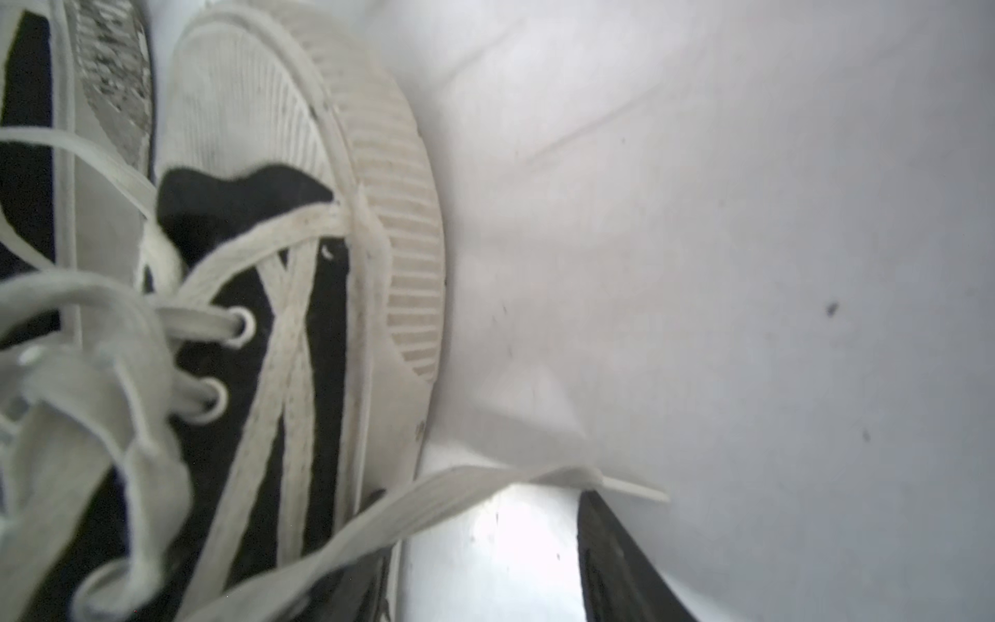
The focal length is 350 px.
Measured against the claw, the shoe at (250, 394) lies left.
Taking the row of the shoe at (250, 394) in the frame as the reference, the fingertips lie below it.
